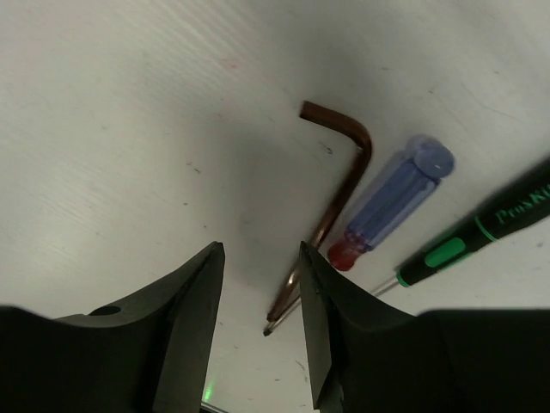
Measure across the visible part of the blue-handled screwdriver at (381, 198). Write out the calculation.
Real size ~ 2.1 cm
Opposite edges: (368, 185), (403, 220)
Size in pixels = sqrt((403 - 368)**2 + (220 - 185)**2) = 49 px
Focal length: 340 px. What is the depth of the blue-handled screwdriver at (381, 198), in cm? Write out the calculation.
Distance from the camera = focal length * real size / size in pixels = 340 * 2.1 / 49 = 14.6 cm
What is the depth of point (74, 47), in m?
0.13
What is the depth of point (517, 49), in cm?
10.7
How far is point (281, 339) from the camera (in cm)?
24.2
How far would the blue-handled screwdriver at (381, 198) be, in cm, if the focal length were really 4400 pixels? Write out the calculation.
Distance from the camera = focal length * real size / size in pixels = 4400 * 2.1 / 49 = 188.6 cm
